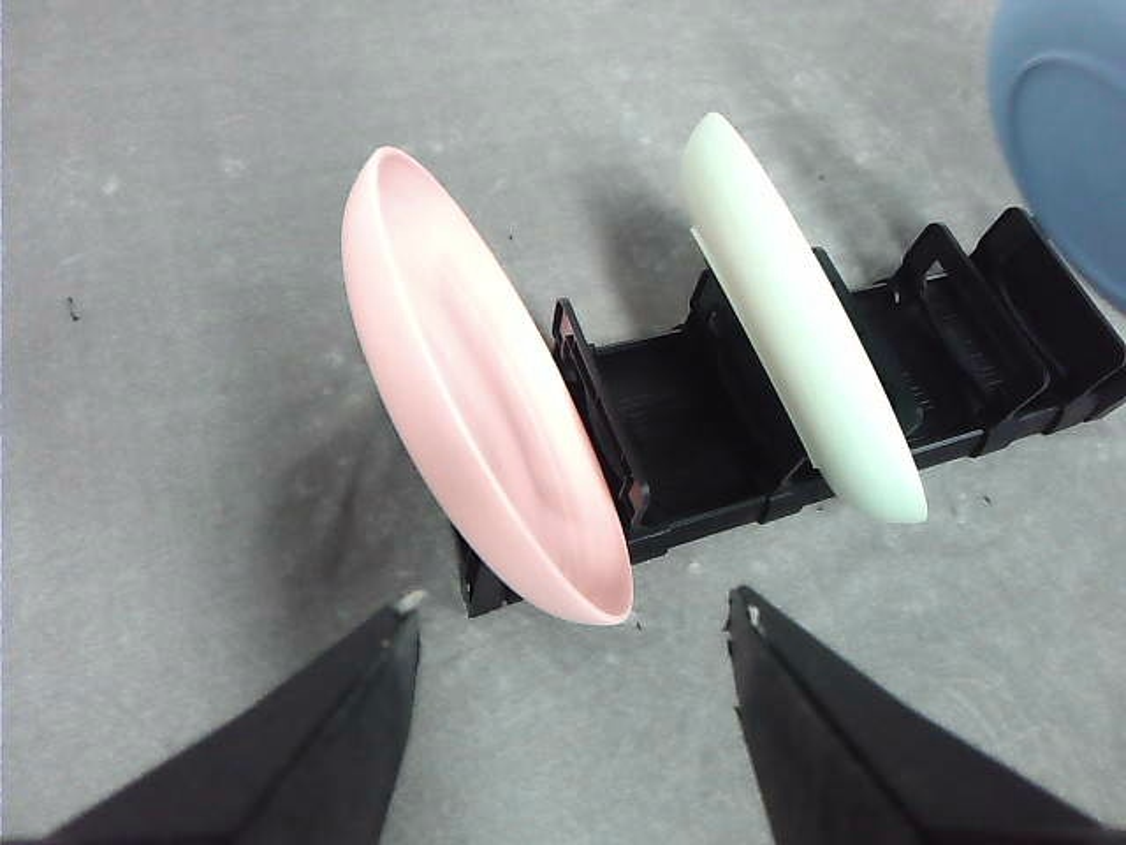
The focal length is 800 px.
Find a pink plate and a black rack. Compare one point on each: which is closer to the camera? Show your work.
Pink plate: at (525, 532), depth ≈ 23.0 cm
Black rack: at (987, 342), depth ≈ 43.3 cm
Depths: 23.0 < 43.3
Closer: pink plate
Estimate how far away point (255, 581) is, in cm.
36.2
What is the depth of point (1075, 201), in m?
0.40
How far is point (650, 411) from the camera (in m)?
0.43
